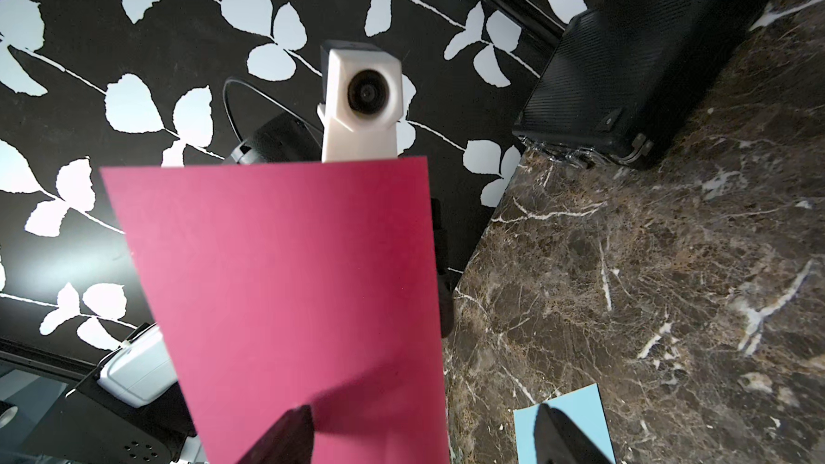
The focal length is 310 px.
> Compute the x-y correction (end-effector frame, no approach) needed to point the gripper at the pink paper at column 285, row 256.
1: 3.6 cm to the left and 4.8 cm down 2: 3.6 cm to the left and 4.8 cm up 3: 3.6 cm to the right and 4.8 cm up 4: 3.6 cm to the right and 4.8 cm down
2
> Report fingertip-to-black case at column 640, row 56 range.
1: 42.3 cm 2: 71.6 cm
1
> Looking at the image, is the light blue paper at column 581, row 403 situated on the gripper's left or right?
1: left 2: right
2
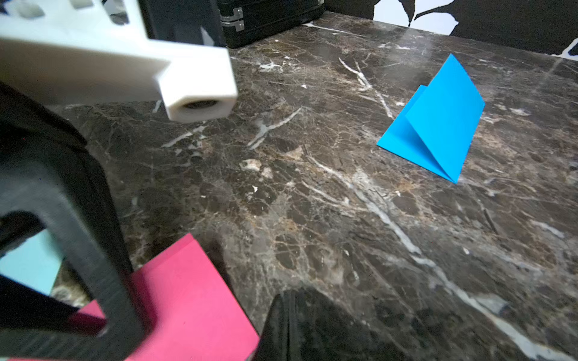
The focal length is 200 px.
> Compute the x-y correction (end-effector frame, no approach) needed to point the gripper at the blue paper at column 428, row 136.
1: 10.0 cm to the right and 5.3 cm down 2: 10.0 cm to the left and 5.3 cm up 3: 10.0 cm to the right and 5.3 cm up 4: 10.0 cm to the left and 5.3 cm down
3
> Report fingertip-to-pink paper at column 203, row 328 range.
1: 2.2 cm 2: 3.8 cm
2
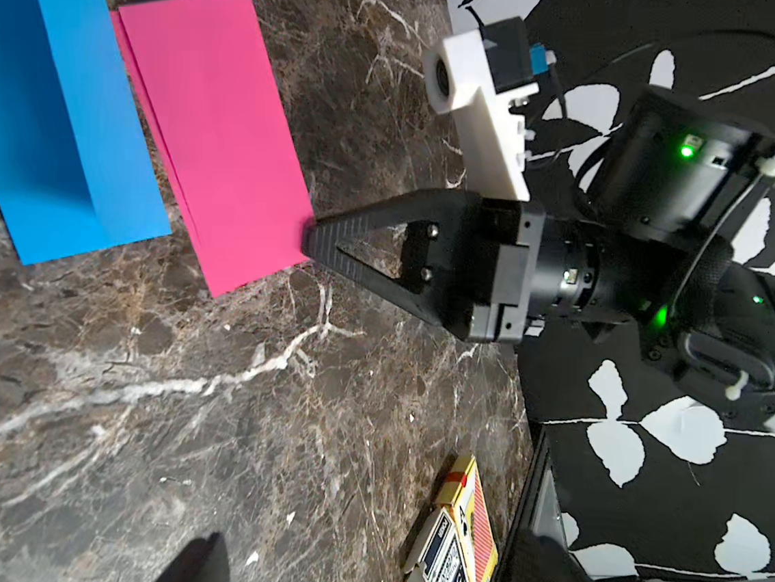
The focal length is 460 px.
> Compute the x-y correction (end-effector frame, no approach) needed to point the gripper at the pink paper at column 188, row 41.
1: 8.0 cm to the left and 9.0 cm up 2: 8.0 cm to the left and 9.0 cm down 3: 8.0 cm to the right and 9.0 cm down 4: 8.0 cm to the right and 9.0 cm up
1
